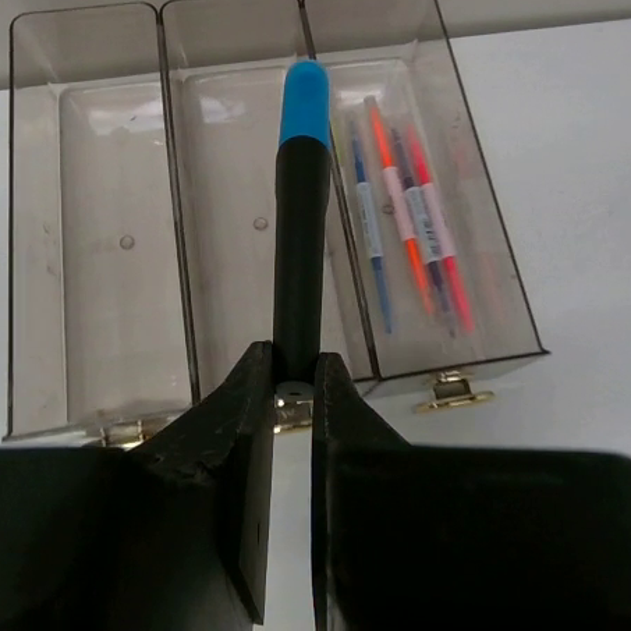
<question>What's farther from the viewpoint: the marker or the bins?</question>
<answer>The bins.</answer>
<question>The marker width (centimetres)?</question>
<answer>Approximately 1.3 centimeters.</answer>
<question>The marker at (300, 227) is how far from the bins at (103, 241) (centimetres)?</question>
<answer>Approximately 20.5 centimeters.</answer>
